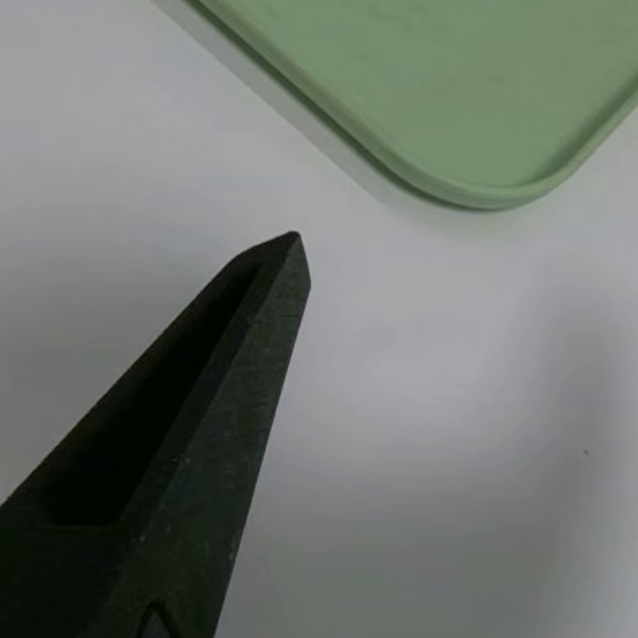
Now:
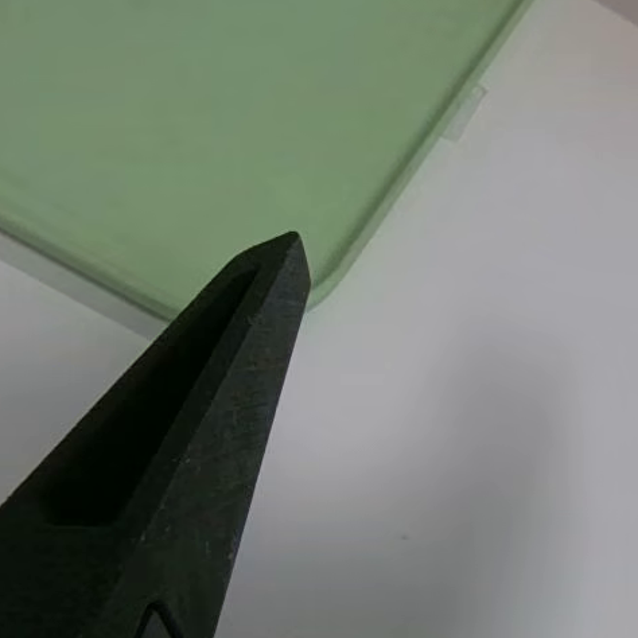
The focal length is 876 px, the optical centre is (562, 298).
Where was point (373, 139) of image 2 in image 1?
[603, 57]
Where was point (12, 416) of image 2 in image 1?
[236, 236]
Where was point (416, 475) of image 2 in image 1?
[604, 394]
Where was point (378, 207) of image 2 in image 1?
[602, 123]
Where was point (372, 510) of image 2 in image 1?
[558, 417]
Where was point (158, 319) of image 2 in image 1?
[381, 178]
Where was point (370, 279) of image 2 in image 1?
[584, 191]
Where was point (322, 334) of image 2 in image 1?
[532, 232]
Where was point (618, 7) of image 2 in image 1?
out of view
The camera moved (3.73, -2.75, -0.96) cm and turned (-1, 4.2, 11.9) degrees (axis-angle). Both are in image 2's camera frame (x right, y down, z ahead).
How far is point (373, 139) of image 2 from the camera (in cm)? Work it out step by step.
Match in image 1: (603, 57)
Lens distortion: small
Corrected for the turn = (603, 57) rotated by (1, -4.2, -11.9) degrees = (487, 44)
Disparity in x = 487 − 373 = 114 px
Pixels from centre = 487 − 562 = -75 px
Depth = (focal length × move right − pixels from centre × move ahead) / disparity = (876 × 3.73 − (-75) × (-0.96)) / 114 = (3267.48 − 72) / 114 = 3195.48 / 114 = 28.0 cm
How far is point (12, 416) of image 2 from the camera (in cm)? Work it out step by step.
Match in image 1: (236, 236)
Lens distortion: small
Corrected for the turn = (236, 236) rotated by (1, -4.2, -11.9) degrees = (153, 296)
Disparity in x = 153 − 12 = 141 px
Pixels from centre = 153 − 562 = -409 px
Depth = (focal length × move right − pixels from centre × move ahead) / disparity = (876 × 3.73 − (-409) × (-0.96)) / 141 = (3267.48 − 392.64) / 141 = 2874.84 / 141 = 20.4 cm
